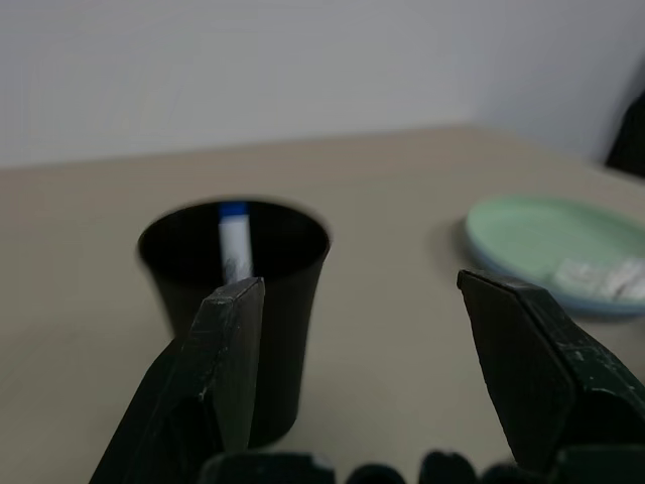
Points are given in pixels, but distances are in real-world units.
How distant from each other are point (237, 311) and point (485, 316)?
0.056m

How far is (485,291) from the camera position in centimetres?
9.1

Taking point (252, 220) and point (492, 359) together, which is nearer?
point (492, 359)

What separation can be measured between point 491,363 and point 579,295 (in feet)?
0.961

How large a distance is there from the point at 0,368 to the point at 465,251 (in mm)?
379

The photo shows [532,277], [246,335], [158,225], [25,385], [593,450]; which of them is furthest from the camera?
[532,277]

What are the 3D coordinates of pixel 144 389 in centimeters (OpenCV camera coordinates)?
(-2.8, 2.2, 6.2)

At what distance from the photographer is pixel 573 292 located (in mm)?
326

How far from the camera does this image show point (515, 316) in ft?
0.251

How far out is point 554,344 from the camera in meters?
0.067

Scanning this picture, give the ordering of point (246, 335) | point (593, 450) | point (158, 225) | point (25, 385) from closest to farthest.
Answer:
point (593, 450)
point (246, 335)
point (158, 225)
point (25, 385)

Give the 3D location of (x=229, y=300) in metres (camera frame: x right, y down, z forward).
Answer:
(-0.019, 0.011, 0.079)

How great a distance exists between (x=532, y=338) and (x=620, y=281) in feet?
1.159

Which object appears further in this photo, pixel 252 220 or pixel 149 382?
pixel 252 220

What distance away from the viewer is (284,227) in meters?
0.201

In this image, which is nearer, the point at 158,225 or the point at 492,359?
the point at 492,359

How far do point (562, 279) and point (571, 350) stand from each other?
1.069ft

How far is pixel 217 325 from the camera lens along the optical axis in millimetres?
73

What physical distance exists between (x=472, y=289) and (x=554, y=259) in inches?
13.40

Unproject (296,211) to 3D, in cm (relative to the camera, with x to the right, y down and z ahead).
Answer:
(-1.3, -1.7, 19.7)

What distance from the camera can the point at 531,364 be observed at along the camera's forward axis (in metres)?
0.071

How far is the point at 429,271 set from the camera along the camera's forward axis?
14.25 inches

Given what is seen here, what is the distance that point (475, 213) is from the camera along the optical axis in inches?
17.04
